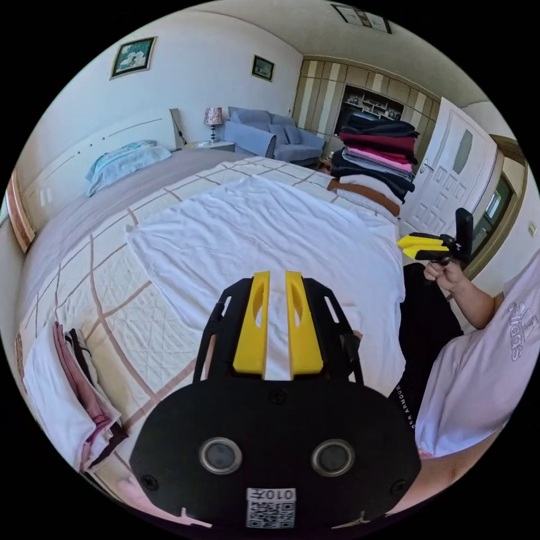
Give me the depth of the spot at (166,362). Give it in metres. Format: JSON
Answer:
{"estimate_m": 0.195}
Tell me which of the spot at (252,346) and the spot at (275,304) is more distant from the lens. Format: JSON
Answer:
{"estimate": "spot at (275,304)"}
What's the depth to the spot at (388,256) (metres)? Format: JSON
Answer:
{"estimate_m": 0.431}
Looking at this photo, is the spot at (219,191) farther from the camera than the spot at (271,364)? Format: JSON
Answer:
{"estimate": true}
Depth reading at the spot at (357,219) (metres)? Format: JSON
Answer:
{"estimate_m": 0.521}
Q: distance between the spot at (388,256) and the spot at (271,364) (metres)? Format: JSON
Answer:
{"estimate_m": 0.481}
Measure how far the spot at (219,191) and the spot at (357,219) are from each other. Give it in metres. Format: JSON
Answer:
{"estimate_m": 0.539}
